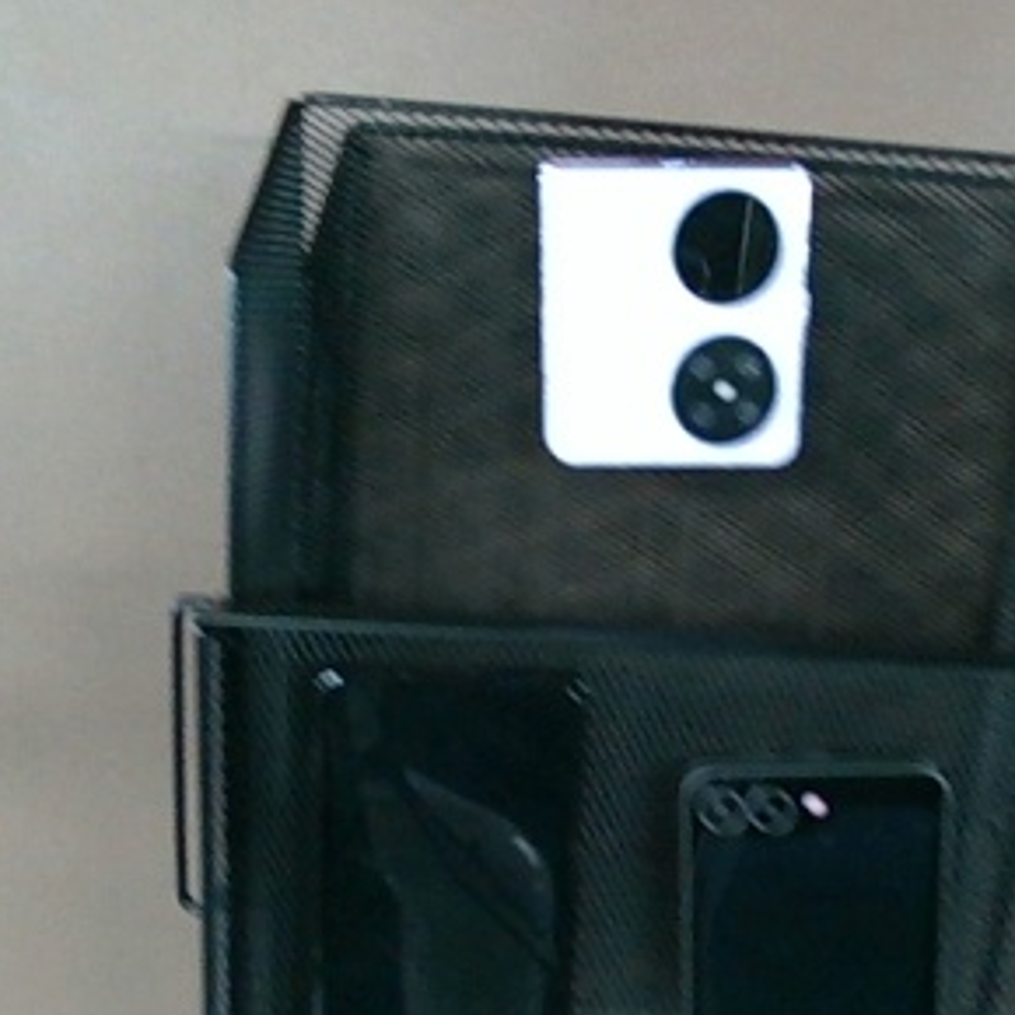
Edge to edge, the white phone near 677,316 spans 77mm.
The slim phone near 449,929 has a depth from the camera of 379mm.
From where the picture was taken, the flip phone near 813,904 is about 368mm away.
